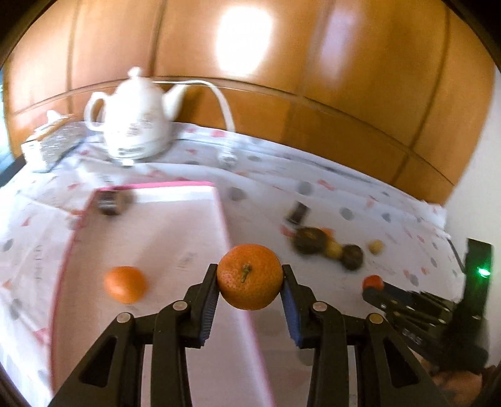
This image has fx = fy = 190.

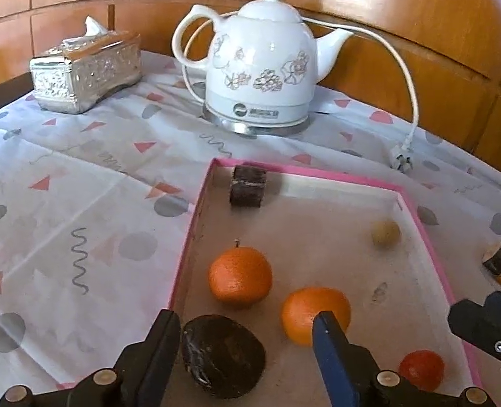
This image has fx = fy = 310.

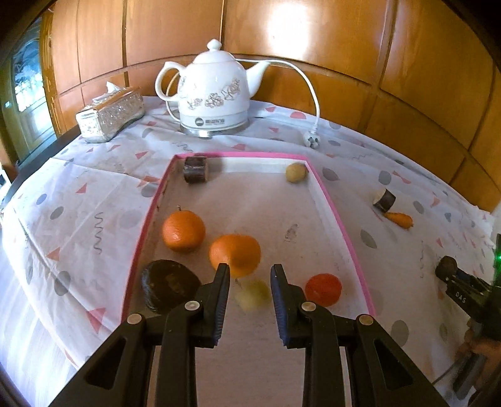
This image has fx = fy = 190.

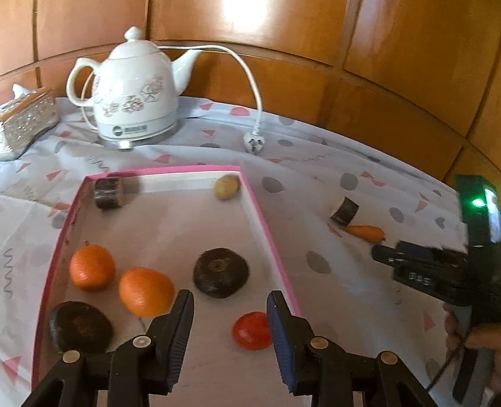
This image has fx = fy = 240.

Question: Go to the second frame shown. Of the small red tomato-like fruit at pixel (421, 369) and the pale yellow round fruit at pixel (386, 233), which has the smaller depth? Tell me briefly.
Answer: The small red tomato-like fruit is in front.

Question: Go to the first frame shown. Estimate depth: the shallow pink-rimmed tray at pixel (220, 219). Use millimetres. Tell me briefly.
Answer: It's 244 mm away.

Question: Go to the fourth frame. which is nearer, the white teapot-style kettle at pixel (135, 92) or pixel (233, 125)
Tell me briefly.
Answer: It looks like the white teapot-style kettle at pixel (135, 92) is nearer.

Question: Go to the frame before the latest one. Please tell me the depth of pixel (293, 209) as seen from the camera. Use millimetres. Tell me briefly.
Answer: The depth is 221 mm.

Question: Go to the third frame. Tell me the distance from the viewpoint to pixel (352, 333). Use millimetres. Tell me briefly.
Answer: 61 mm, roughly.

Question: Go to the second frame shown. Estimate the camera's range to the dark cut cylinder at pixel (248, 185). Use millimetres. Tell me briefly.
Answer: That's 253 mm.

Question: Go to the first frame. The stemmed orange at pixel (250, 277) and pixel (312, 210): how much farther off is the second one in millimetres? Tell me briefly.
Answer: It's 232 mm deeper.

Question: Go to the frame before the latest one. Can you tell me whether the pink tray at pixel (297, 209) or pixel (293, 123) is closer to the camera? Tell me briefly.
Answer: I'd say the pink tray at pixel (297, 209).

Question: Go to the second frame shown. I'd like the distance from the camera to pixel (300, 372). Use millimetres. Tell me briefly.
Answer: 161 mm from the camera.

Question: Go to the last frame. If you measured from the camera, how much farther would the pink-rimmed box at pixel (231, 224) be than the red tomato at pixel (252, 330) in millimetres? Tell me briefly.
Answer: by 101 mm

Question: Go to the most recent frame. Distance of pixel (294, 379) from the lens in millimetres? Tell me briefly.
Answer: Roughly 59 mm from the viewpoint.

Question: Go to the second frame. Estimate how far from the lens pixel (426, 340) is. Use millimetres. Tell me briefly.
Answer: The depth is 183 mm.

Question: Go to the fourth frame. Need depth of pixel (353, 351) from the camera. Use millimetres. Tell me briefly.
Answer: Somewhere near 163 mm.

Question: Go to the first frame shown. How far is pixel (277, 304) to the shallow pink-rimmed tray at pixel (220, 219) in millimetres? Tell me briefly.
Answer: Around 125 mm, point to point.

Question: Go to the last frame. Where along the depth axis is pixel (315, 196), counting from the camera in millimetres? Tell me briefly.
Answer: Its depth is about 311 mm.

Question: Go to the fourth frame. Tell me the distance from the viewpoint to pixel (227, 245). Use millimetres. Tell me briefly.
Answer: That's 224 mm.

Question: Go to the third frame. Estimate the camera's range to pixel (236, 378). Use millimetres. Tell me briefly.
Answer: Depth: 104 mm.

